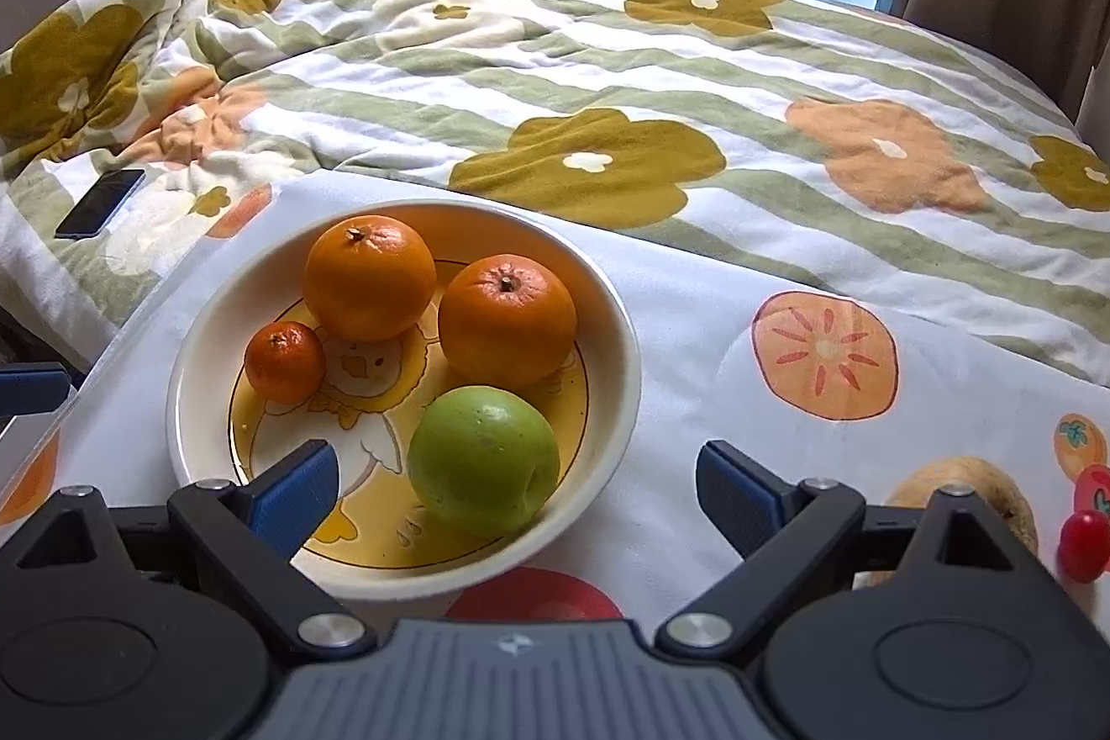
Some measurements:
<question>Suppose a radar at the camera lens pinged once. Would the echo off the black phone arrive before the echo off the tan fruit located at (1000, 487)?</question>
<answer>no</answer>
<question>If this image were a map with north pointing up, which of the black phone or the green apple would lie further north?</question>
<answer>the black phone</answer>
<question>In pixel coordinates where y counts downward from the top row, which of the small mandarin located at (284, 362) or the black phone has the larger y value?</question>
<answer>the small mandarin</answer>
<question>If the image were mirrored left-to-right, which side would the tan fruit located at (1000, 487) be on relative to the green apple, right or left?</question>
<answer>left</answer>
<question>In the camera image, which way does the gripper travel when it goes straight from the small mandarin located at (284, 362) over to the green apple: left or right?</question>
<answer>right</answer>
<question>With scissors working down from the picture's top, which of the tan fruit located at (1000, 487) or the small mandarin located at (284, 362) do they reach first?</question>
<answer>the small mandarin</answer>
